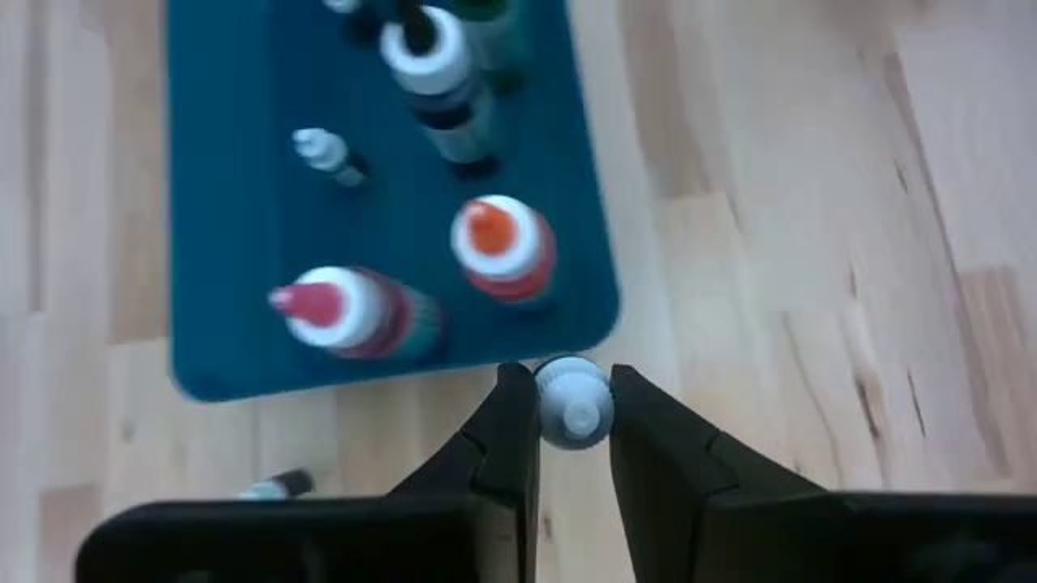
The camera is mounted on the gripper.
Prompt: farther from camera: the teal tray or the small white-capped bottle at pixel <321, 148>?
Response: teal tray

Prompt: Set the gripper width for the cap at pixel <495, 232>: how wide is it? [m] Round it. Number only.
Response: 0.03

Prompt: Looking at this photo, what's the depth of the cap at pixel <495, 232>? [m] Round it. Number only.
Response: 0.17

